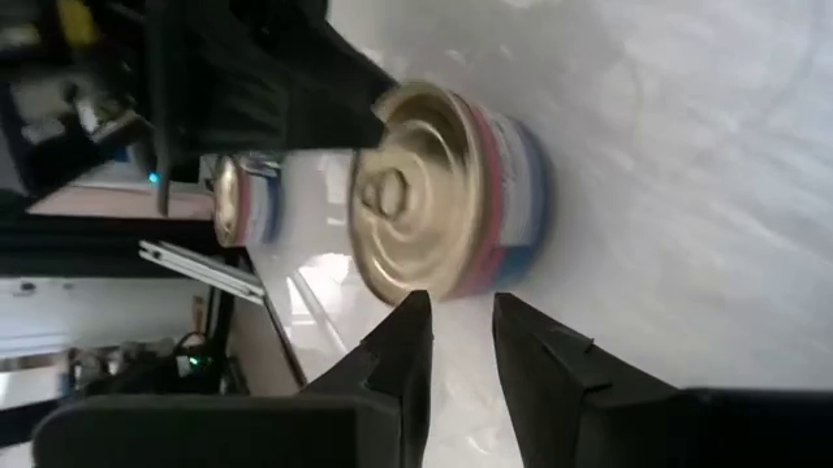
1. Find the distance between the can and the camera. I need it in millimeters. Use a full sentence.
Along the camera's viewing axis, the can is 150 mm out.
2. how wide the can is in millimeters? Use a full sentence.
The can measures 89 mm across.
